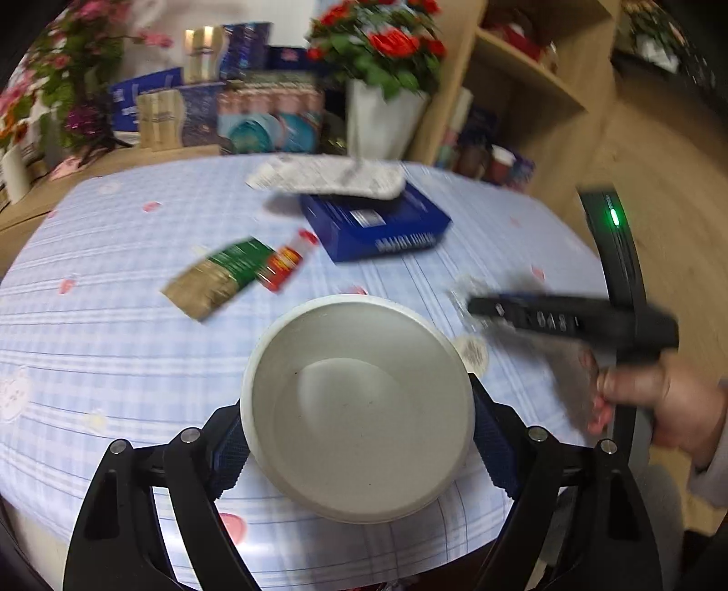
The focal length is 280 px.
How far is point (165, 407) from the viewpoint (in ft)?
0.471

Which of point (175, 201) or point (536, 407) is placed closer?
point (536, 407)

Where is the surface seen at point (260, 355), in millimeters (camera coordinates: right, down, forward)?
(-34, 18, 88)

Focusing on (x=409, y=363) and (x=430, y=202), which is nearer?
(x=409, y=363)

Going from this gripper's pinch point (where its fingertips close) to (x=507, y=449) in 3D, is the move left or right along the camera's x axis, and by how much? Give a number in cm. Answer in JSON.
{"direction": "right", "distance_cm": 4.4}

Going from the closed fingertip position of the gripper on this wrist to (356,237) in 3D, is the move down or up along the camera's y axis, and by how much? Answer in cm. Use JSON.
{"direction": "up", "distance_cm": 9.3}

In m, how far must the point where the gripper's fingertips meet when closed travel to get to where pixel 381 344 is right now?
0.023

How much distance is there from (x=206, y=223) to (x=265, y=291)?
0.135 m

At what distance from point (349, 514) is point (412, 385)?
60mm

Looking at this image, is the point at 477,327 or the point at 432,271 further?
the point at 432,271

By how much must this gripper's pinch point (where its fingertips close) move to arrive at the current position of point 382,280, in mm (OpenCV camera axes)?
(20, -56, 140)

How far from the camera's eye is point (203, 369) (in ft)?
0.559

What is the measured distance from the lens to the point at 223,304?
211mm

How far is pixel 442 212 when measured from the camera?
1.021 ft

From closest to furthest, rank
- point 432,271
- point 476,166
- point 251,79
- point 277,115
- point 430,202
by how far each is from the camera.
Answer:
1. point 432,271
2. point 430,202
3. point 277,115
4. point 251,79
5. point 476,166

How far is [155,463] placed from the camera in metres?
0.057

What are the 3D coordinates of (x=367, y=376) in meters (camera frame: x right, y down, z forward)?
(0.003, 0.032, 0.119)

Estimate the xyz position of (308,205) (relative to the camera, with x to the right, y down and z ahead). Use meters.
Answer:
(-0.059, -0.106, 0.289)

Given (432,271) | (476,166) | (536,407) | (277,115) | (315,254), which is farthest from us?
(476,166)

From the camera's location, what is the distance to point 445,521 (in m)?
0.132

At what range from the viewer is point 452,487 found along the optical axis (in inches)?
5.85

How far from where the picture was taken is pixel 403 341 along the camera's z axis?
0.113 m

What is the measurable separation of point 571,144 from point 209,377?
925 millimetres

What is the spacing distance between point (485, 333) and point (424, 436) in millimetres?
179

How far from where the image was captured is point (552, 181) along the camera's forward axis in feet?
2.064

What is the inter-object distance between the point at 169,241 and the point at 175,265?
0.046 m

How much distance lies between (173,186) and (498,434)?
0.472 meters
